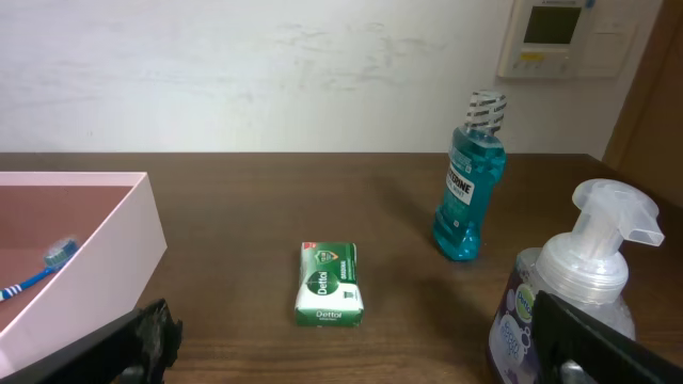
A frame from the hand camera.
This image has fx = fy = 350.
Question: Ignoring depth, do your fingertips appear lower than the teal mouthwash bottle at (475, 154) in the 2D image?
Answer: yes

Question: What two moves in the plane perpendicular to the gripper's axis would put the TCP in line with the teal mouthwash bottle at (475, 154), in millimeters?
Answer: 129 right, 34 down

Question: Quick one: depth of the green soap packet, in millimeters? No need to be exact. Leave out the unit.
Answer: 284

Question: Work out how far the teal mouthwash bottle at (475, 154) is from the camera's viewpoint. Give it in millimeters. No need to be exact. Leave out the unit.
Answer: 330

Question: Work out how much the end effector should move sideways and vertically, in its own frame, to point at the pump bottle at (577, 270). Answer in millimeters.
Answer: 134 right, 49 down

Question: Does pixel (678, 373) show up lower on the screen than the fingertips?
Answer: yes

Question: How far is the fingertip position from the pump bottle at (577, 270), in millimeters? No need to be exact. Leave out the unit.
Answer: 166

